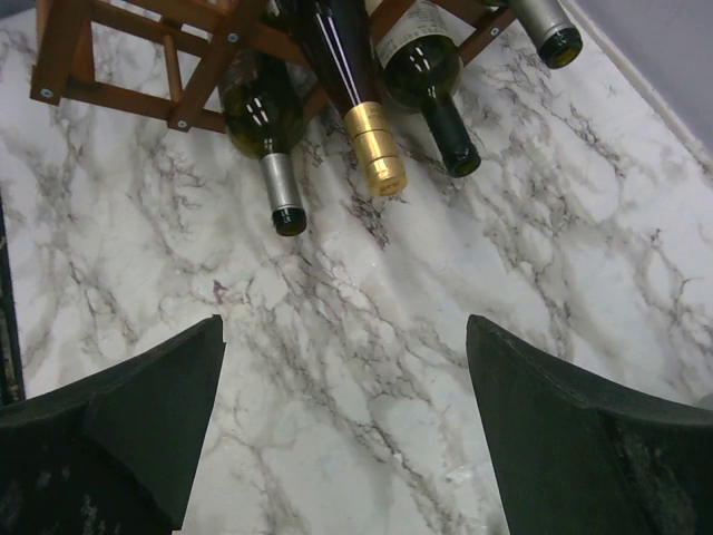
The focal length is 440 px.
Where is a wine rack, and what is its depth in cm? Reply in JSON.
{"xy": [62, 73], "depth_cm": 32.8}
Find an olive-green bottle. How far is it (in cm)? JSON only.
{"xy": [261, 103], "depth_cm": 38.1}
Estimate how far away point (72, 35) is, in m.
0.304
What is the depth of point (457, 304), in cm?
41.0
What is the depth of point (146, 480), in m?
0.097
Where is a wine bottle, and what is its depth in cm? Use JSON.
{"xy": [330, 28], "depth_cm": 32.6}
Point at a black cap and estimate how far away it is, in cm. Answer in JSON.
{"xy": [560, 49], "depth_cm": 30.8}
